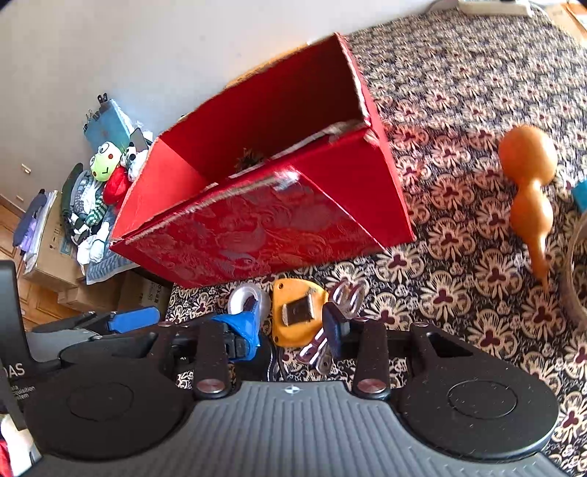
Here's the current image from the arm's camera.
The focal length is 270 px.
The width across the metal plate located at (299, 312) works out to 20 mm.
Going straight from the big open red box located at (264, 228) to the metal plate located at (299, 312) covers 76 mm.
